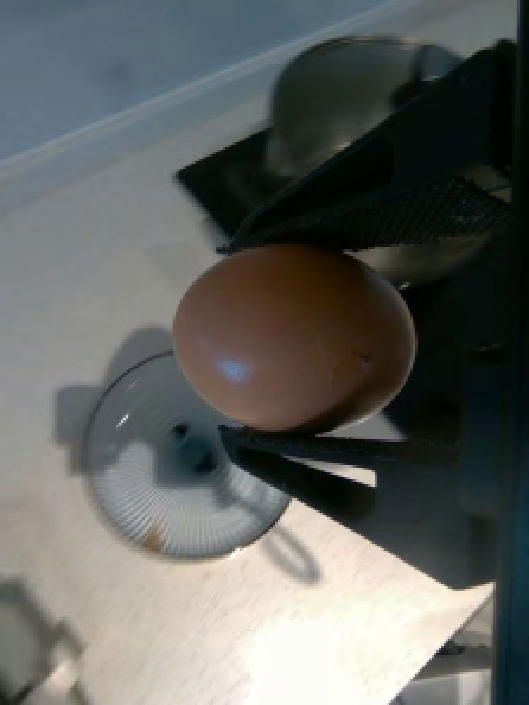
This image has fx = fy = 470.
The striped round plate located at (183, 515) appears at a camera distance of 37 centimetres.
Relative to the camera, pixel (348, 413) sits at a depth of 12 centimetres.
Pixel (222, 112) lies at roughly 56 centimetres from the camera.
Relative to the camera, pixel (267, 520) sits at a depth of 37 centimetres.
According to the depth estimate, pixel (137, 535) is 36 centimetres from the camera.
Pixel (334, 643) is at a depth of 35 centimetres.
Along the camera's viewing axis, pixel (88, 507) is 37 centimetres out.
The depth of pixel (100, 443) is 39 centimetres.
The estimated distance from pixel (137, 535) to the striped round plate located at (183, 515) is 4 centimetres.
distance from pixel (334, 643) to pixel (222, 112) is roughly 55 centimetres
